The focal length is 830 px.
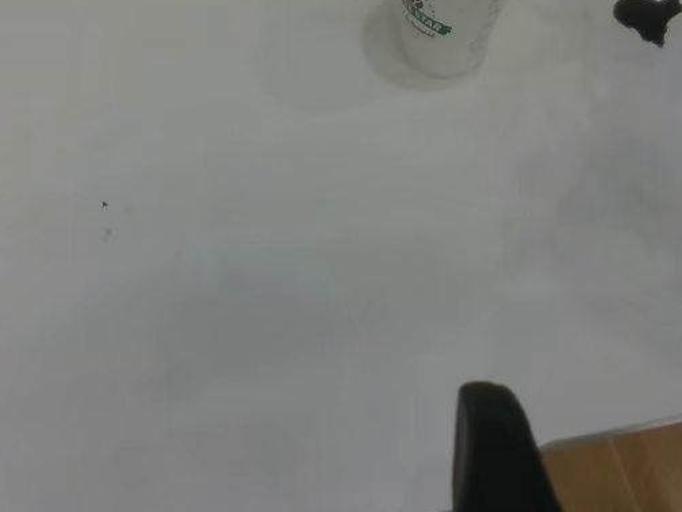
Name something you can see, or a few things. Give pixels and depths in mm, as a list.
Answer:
- wooden floor (654, 488): 1503 mm

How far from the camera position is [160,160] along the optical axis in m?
0.556

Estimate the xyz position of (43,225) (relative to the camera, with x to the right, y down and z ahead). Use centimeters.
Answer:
(-19.2, -2.0, 53.6)

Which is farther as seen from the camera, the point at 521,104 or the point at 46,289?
the point at 521,104

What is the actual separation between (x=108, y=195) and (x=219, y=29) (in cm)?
15.3

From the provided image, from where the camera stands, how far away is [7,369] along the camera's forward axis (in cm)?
49.5

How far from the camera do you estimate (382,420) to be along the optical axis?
1.578 feet

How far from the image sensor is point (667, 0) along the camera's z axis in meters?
0.610

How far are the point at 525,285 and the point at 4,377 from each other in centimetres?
32.0

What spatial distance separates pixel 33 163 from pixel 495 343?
326mm

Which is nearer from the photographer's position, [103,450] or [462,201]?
[103,450]

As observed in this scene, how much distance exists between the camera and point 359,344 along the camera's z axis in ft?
1.643

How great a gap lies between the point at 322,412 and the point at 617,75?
31.3cm

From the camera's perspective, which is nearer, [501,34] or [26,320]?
[26,320]

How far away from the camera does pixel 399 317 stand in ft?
1.666

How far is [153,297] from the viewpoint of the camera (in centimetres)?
51.5

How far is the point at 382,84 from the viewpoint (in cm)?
58.2

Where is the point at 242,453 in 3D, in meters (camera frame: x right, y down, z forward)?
(-0.056, 0.113, 0.474)
